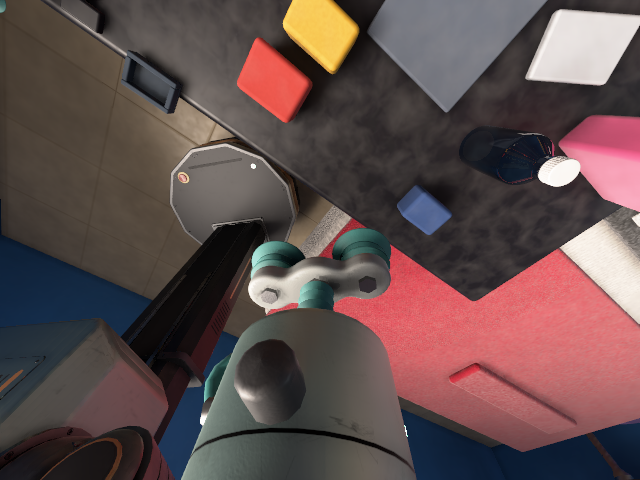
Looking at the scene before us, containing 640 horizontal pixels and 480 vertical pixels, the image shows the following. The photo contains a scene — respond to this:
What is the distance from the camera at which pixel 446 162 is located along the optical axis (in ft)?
1.43

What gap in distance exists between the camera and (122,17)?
0.34 m

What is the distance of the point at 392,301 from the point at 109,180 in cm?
157.5

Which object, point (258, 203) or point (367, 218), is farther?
point (258, 203)

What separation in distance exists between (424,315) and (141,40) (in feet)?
3.71

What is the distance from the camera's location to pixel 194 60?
1.206 feet

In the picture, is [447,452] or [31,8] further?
[447,452]

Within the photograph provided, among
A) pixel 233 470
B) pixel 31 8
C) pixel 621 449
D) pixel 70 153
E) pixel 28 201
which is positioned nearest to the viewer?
pixel 233 470

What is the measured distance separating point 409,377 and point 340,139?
1.28 metres

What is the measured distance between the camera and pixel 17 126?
1124 mm

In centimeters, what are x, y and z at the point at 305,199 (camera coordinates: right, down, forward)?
(-8.0, -22.2, 126.7)

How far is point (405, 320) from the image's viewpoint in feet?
3.25

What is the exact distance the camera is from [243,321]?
181.0 centimetres

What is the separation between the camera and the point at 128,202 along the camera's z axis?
1314 millimetres

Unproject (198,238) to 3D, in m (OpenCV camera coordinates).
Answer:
(-0.589, -0.007, 1.120)

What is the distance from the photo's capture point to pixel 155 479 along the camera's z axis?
0.20 metres

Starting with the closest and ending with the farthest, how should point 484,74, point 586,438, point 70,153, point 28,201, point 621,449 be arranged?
point 484,74, point 70,153, point 28,201, point 621,449, point 586,438

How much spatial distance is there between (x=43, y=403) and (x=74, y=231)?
1.71m

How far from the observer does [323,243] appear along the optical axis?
85.1cm

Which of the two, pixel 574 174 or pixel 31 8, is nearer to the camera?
pixel 574 174

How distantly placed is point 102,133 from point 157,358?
1.23 meters

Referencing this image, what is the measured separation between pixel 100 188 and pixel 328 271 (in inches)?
67.49

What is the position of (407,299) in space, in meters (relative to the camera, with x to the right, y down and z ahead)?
(0.351, 0.239, 0.926)
